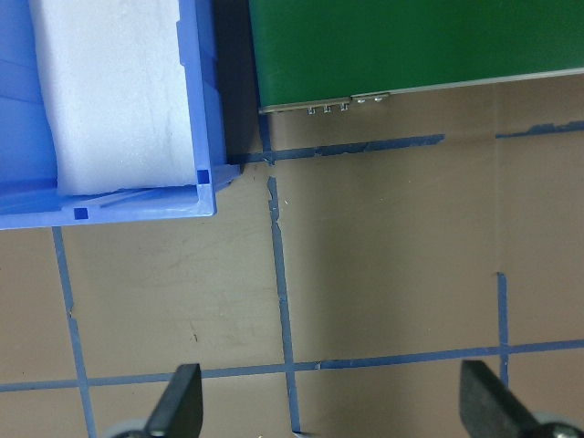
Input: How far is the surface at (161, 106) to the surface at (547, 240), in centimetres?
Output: Looks like 42.4 cm.
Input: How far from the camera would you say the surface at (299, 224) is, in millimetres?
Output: Close to 456 mm.
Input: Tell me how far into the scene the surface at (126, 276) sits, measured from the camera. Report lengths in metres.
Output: The camera is 0.468 m from the surface at (126, 276).
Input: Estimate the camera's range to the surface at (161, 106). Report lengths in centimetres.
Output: Approximately 40.9 cm.
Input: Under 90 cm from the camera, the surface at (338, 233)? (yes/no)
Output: yes
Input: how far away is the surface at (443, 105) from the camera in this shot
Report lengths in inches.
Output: That's 17.1 in.
